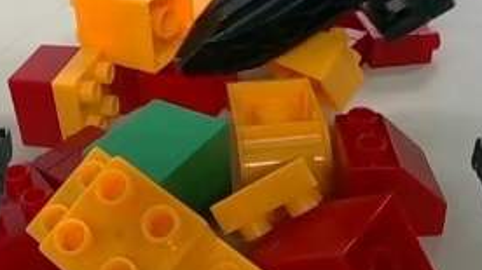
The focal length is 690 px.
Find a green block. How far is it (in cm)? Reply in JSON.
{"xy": [179, 145], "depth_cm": 21.0}
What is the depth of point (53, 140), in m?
0.272
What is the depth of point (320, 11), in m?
0.233
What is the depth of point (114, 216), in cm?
17.2
